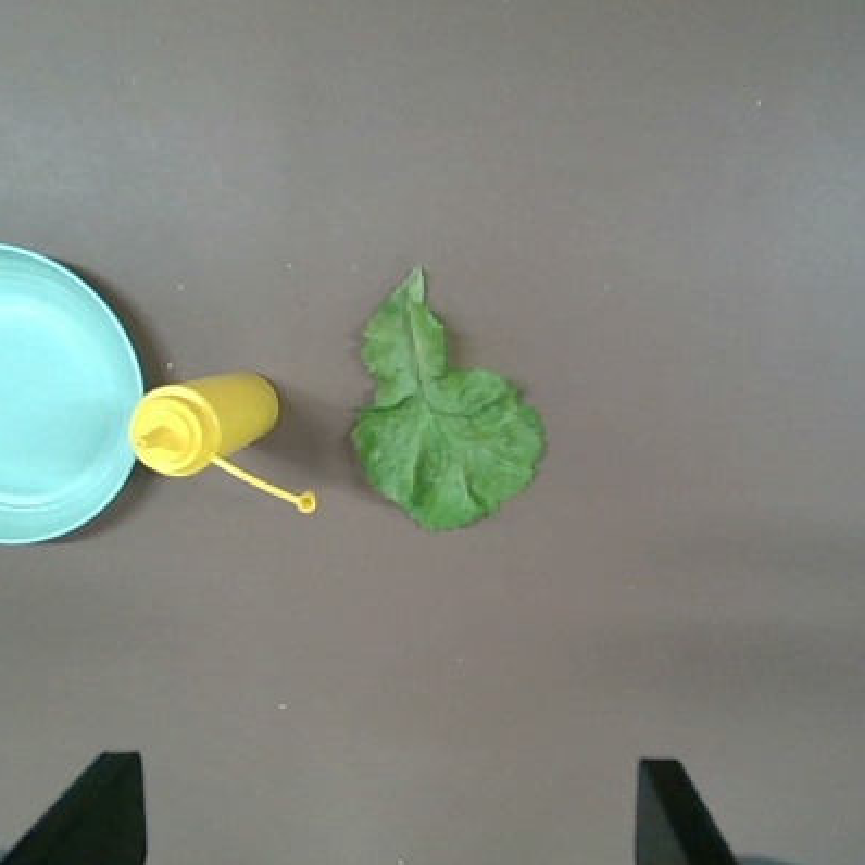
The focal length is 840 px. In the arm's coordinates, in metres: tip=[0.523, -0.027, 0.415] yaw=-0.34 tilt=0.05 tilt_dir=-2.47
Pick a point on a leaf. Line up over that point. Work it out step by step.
Leaf: at (450, 444)
Spot straight below the gripper: (448, 461)
Error right in the image ≈ 0.002 m
Error up in the image ≈ 0.012 m
Image right, in the arm's axes = (cos(yaw), sin(yaw)) = (cos(-0.34), sin(-0.34)) = (0.943, -0.333)
Image up, in the arm's axes = (-sin(yaw), cos(yaw)) = (0.333, 0.943)
Move = error right * image right + error up * image up = 0.002 * (0.943, -0.333) + 0.012 * (0.333, 0.943) = (0.006, 0.011) m
Target = tip + move = (0.523, -0.027) + (0.006, 0.011) = (0.529, -0.016) m
Distance to move = sqrt(0.006^2 + 0.011^2) = 0.013 m
Lined up before moving (within 0.02 m)? 0.013 < 0.02, so yes
